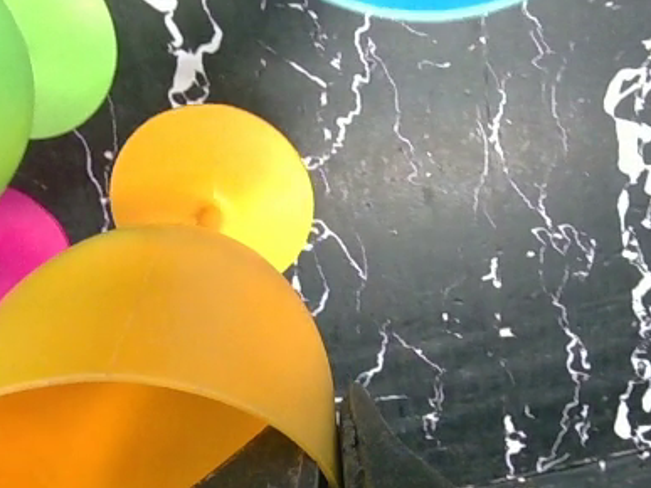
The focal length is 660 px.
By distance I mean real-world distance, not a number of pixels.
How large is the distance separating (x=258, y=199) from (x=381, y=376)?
0.129 metres

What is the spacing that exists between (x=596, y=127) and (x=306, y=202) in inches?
5.50

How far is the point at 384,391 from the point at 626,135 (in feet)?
0.551

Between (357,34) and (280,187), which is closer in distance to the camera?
(280,187)

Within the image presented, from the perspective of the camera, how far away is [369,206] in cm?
30.0

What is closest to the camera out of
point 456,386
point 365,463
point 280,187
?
point 365,463

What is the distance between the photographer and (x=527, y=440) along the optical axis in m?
0.356

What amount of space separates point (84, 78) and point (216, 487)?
0.225 meters

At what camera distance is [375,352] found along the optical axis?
327 mm

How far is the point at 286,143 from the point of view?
0.247 m

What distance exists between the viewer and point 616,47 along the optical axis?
285 millimetres

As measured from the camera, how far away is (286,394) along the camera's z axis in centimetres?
10.1

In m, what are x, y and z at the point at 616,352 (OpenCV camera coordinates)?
(0.154, 0.057, 0.341)

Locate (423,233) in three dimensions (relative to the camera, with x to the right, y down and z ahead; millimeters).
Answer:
(45, -5, 307)

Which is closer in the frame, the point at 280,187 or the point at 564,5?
the point at 280,187

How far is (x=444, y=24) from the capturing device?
0.905ft

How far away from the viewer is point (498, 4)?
0.114 meters

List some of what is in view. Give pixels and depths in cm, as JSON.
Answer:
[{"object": "orange bowl", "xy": [103, 366], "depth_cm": 8.8}]
